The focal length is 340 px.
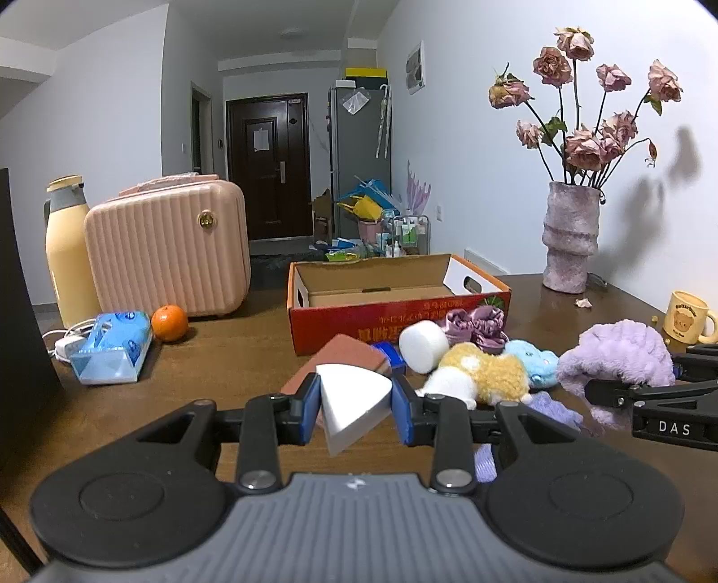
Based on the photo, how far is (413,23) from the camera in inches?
72.85

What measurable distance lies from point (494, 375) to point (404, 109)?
8.636ft

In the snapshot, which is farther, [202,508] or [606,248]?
[606,248]

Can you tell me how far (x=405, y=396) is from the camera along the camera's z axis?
118 millimetres

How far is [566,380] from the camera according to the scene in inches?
8.04

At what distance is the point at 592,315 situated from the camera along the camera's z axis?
54.0 centimetres

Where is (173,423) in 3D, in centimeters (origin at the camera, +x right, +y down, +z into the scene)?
(-5.2, 3.5, 8.1)

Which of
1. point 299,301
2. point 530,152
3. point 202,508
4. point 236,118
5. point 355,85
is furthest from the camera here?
point 236,118

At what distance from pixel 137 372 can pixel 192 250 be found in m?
0.22

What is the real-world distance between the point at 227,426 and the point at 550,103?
48.00 inches

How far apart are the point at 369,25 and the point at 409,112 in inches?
56.31

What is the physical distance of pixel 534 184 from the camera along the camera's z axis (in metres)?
1.03

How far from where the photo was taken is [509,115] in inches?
42.88

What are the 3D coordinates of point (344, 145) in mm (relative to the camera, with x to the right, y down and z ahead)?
(-120, -1410, 2860)

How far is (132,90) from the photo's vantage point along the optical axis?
1.92 metres

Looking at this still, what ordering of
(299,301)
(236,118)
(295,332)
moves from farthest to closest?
(236,118), (299,301), (295,332)

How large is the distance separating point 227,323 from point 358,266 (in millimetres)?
270

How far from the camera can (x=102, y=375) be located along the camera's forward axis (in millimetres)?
357

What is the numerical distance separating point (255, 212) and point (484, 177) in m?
3.95

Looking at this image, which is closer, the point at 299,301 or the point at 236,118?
the point at 299,301

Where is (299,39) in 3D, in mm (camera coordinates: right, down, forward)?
(-708, -3184, 3152)

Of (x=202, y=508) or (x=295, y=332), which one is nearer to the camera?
(x=202, y=508)

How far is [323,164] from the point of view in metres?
4.56
